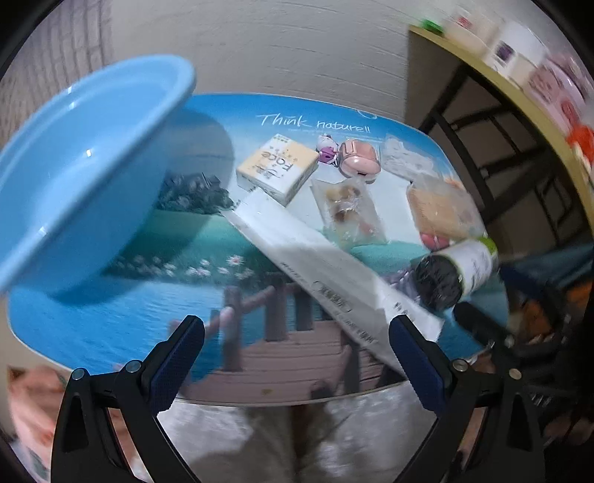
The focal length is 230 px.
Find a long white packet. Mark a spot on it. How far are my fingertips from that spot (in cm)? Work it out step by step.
Where the fingertips would meet: at (296, 311), depth ~ 13.1 cm
Long white packet: at (316, 275), depth ~ 15.8 cm
Ahead = object depth - fingertip depth = 15.8 - 13.1 = 2.7 cm
Right of the fingertips ~ 1.4 cm
Down from the fingertips ~ -1.8 cm
Total distance = sqrt(ahead**2 + right**2 + down**2) = sqrt(2.7**2 + 1.4**2 + (-1.8)**2) = 3.5 cm
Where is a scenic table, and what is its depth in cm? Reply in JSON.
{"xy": [111, 320], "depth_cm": 11.5}
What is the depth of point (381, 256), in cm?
18.9
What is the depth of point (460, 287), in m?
0.146
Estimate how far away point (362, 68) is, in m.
0.507
